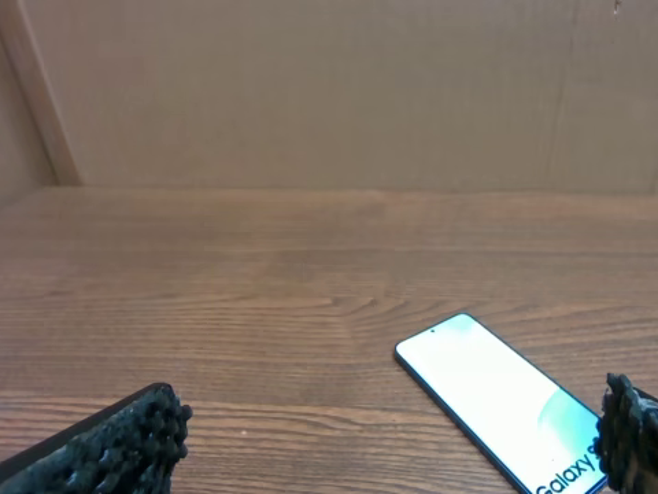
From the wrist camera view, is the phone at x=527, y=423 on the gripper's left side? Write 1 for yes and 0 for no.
0
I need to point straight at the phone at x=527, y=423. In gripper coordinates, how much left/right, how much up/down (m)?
It's 0.083 m right and 0.149 m down in the gripper's frame.
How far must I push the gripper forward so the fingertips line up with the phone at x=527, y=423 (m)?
0.131 m along the approach axis.
